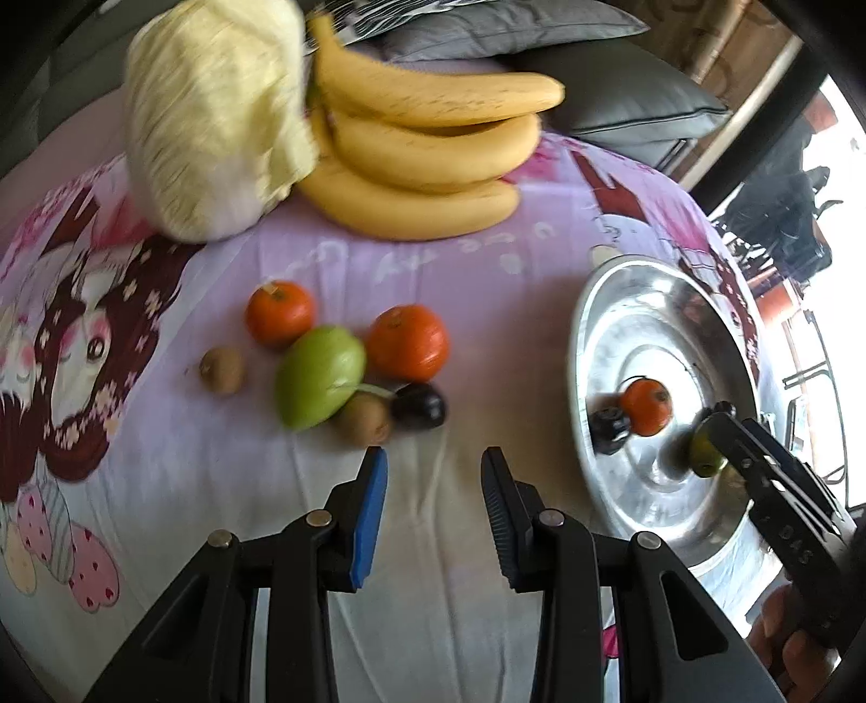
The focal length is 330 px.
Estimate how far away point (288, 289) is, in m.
0.155
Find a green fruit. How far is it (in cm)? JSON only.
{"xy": [320, 372], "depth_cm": 13.9}
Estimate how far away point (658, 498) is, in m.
0.180
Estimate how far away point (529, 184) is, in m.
0.260
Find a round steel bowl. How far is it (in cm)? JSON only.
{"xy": [642, 318], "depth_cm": 22.6}
